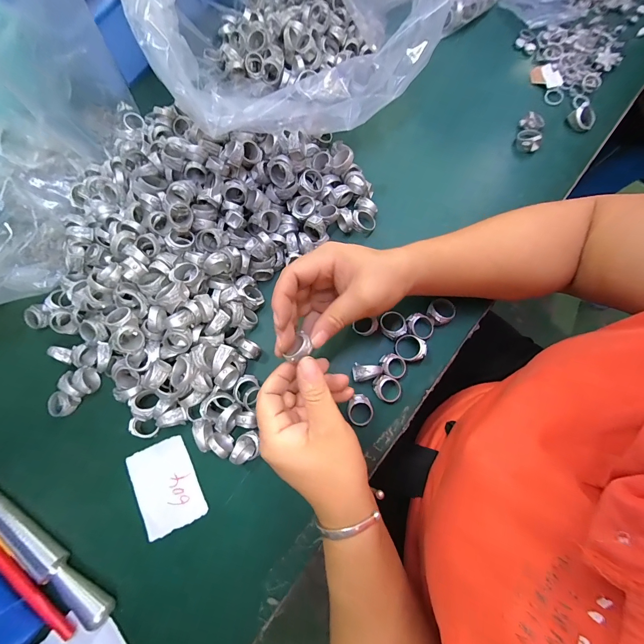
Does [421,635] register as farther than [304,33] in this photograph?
No

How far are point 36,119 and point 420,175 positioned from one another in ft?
1.380

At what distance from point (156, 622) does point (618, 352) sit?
41.3 centimetres

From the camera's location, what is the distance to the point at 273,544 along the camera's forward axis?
0.279 metres

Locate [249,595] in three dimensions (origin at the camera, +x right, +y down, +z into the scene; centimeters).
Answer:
(-6.2, 23.3, 27.0)

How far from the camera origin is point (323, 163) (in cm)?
36.3

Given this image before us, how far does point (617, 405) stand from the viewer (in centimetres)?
18.7

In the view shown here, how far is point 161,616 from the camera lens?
271 millimetres

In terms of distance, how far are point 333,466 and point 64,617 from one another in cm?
26.9

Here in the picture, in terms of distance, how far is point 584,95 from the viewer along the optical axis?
0.391m

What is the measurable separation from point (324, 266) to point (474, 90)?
361 mm

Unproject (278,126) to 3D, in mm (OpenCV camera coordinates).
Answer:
(-49, -218, 354)

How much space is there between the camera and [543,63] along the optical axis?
404 mm

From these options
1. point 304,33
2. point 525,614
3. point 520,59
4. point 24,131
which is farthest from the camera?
point 520,59

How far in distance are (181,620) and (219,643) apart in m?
0.037

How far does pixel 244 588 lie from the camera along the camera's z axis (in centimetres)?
27.2

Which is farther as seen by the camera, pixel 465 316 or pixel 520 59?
pixel 520 59

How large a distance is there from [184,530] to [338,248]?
0.282 m

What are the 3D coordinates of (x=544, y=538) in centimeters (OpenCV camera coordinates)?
(11.8, 11.5, 16.8)

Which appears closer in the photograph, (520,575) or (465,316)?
(520,575)

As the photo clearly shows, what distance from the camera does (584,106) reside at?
369mm

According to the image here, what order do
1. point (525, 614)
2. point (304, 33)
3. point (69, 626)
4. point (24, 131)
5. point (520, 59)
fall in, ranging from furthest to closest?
1. point (520, 59)
2. point (304, 33)
3. point (24, 131)
4. point (69, 626)
5. point (525, 614)

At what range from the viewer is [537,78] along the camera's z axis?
402 mm
